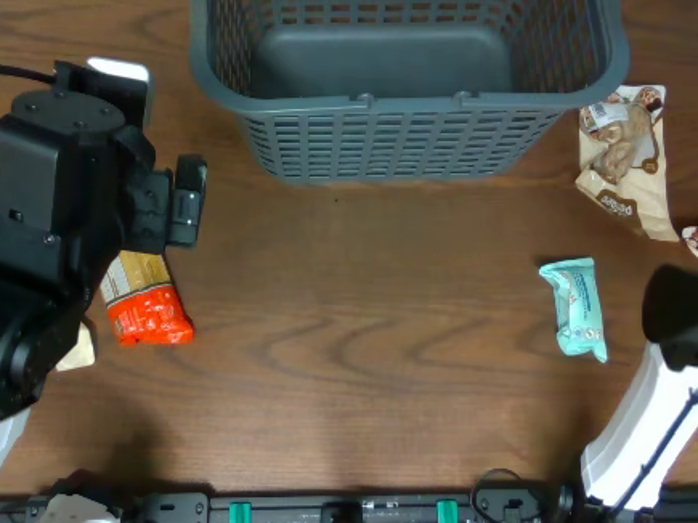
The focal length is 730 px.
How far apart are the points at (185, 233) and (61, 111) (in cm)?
17.1
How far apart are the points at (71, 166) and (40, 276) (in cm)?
6.2
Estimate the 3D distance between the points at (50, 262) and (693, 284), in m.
0.420
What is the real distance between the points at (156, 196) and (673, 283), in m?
0.381
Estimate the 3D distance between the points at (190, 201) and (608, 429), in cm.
44.0
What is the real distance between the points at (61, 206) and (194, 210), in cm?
15.8
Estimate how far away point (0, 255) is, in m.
0.386
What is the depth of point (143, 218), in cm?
51.1
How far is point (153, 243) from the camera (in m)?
0.519
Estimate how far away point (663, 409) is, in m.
0.595
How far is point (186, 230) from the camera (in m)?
0.537
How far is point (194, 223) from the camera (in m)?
0.535
